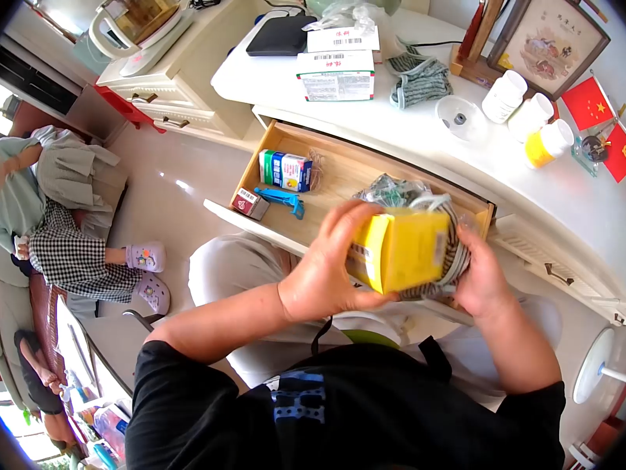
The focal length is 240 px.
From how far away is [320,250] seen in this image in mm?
228

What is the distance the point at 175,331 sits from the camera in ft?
0.74

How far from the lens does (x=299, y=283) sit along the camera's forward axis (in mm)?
231

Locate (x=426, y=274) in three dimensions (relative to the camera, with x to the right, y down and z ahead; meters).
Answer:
(0.125, 0.045, 0.241)

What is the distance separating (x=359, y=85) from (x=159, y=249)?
2.513 feet

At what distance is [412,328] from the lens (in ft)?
1.95

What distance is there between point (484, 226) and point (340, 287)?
38.8 centimetres

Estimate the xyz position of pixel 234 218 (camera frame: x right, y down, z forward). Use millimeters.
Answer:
(-153, -30, 450)

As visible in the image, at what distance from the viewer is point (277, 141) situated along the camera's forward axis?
1.862 feet

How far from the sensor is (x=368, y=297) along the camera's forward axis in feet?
0.71

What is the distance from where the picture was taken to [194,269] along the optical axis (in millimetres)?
317

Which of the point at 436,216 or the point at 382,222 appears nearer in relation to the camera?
the point at 382,222

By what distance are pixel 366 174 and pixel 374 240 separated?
1.126 ft

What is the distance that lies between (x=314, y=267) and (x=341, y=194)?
0.35m

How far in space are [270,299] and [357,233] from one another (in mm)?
109

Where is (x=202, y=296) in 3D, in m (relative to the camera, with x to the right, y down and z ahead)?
(-0.155, 0.088, 0.305)

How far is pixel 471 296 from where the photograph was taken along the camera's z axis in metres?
0.23

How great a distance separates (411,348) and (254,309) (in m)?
0.35

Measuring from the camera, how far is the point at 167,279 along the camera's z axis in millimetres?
833
